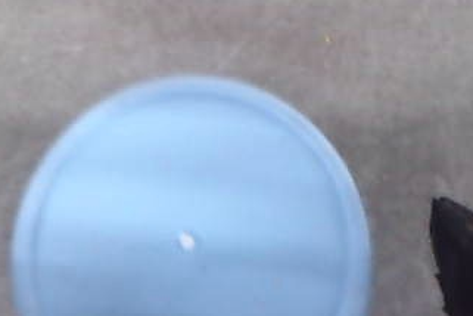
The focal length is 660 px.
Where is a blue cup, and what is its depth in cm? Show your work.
Position in the image: (192, 242)
Endpoints: (11, 248), (369, 248)
Size in pixels = 369 - 11 = 358 px
Physical size ~ 5.6 cm
Distance = focal length * physical size / size in pixels = 660 * 5.6 / 358 = 10.3 cm
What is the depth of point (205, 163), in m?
0.109
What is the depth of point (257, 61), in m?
0.236
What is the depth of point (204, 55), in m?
0.239
